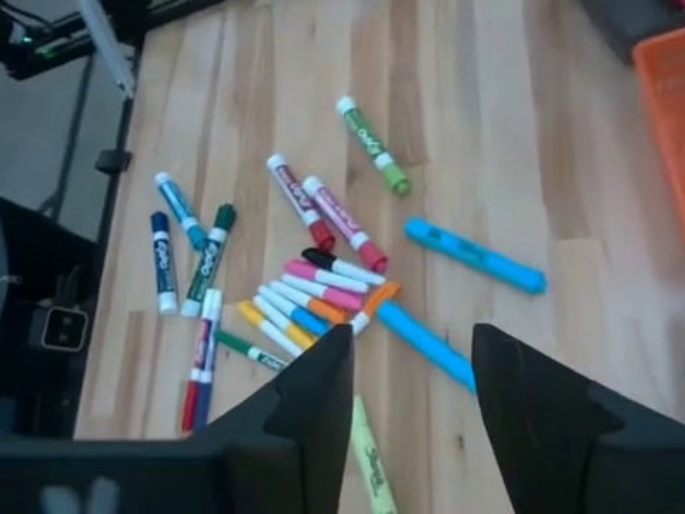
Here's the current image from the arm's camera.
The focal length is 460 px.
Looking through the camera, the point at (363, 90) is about 18.4 inches away.
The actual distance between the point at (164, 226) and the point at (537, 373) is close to 19.9 inches.
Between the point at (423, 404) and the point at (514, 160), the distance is 8.3 inches.
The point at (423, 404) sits 14.1 inches from the camera.
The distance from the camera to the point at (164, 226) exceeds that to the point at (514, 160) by 5.7 inches.
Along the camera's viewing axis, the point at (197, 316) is 18.8 inches out.
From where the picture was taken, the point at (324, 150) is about 18.4 inches away.
